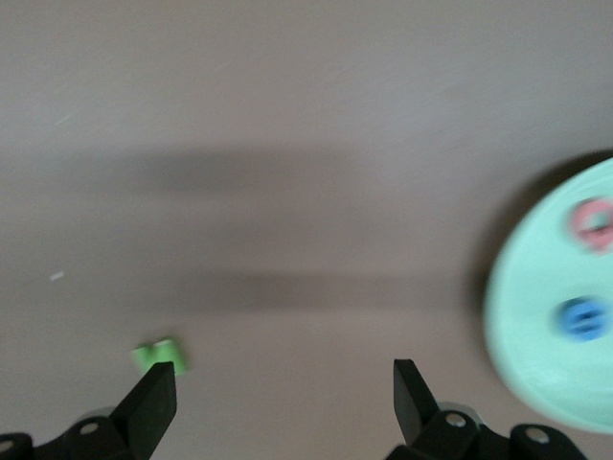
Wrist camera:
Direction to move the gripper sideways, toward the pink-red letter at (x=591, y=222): right.
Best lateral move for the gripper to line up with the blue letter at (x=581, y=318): right.
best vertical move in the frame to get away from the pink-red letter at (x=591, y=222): down
